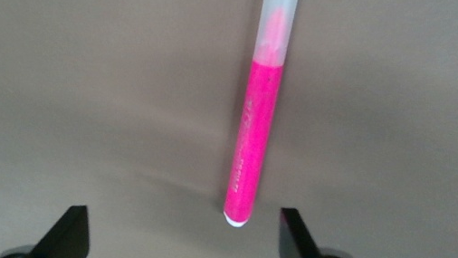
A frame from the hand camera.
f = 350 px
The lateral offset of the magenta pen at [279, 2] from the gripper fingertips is 0.042 metres to the right.
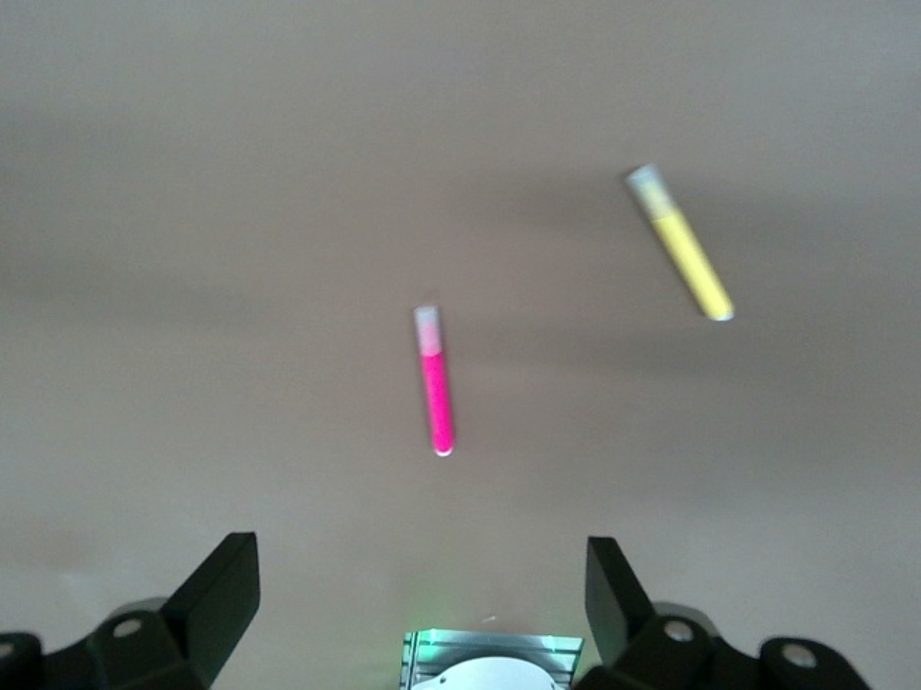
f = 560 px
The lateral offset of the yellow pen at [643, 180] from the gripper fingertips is 0.132 metres to the right.
